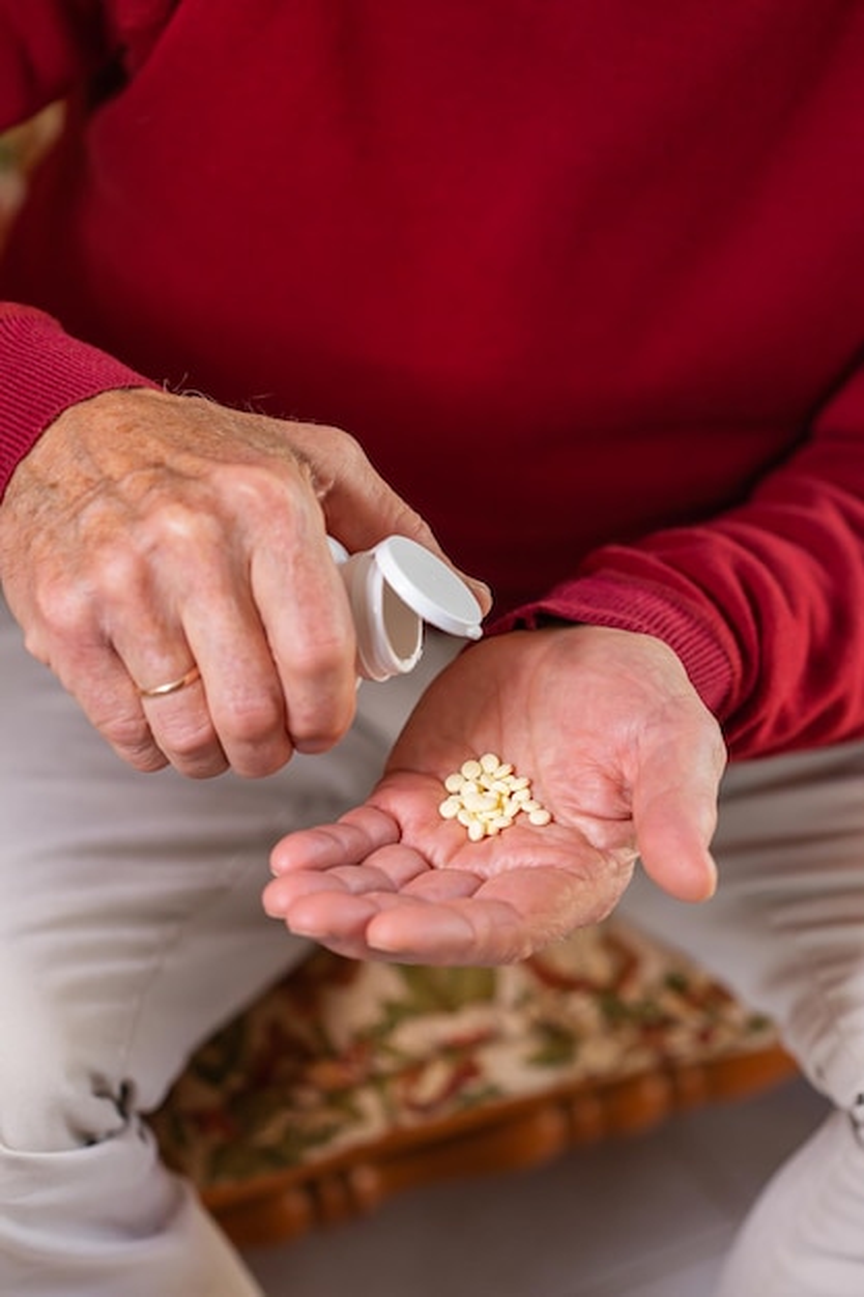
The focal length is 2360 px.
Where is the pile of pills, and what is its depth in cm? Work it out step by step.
Position in the image: (490, 798)
Edges: (444, 786), (548, 811)
Span in pixels = sqrt((548 - 444)**2 + (811 - 786)**2) = 107 px
Real span ~ 4.8 cm
Depth = focal length * real span / span in pixels = 2360 * 4.8 / 107 = 105.9 cm
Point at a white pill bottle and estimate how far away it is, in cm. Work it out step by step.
Position in the image: (402, 603)
Edges: (328, 537), (477, 639)
Span in pixels = sqrt((477 - 328)**2 + (639 - 537)**2) = 181 px
Real span ~ 7.5 cm
Depth = focal length * real span / span in pixels = 2360 * 7.5 / 181 = 97.8 cm
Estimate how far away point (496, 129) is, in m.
1.184
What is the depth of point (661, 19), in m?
1.170
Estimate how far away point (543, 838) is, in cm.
104.1
